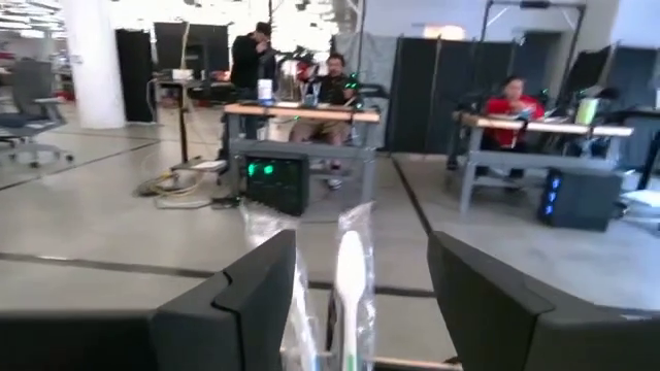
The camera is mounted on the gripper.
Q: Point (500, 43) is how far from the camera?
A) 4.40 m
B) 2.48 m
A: A) 4.40 m
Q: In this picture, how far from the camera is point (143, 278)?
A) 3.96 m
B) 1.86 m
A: B) 1.86 m
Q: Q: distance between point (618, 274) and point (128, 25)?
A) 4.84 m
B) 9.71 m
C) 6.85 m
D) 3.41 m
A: C) 6.85 m
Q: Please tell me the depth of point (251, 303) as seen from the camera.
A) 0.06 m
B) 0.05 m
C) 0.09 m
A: A) 0.06 m
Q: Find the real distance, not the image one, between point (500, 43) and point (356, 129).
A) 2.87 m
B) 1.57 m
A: A) 2.87 m
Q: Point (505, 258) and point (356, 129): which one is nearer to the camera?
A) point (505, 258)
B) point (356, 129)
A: A) point (505, 258)
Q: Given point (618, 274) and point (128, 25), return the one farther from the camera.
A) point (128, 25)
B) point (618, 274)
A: A) point (128, 25)
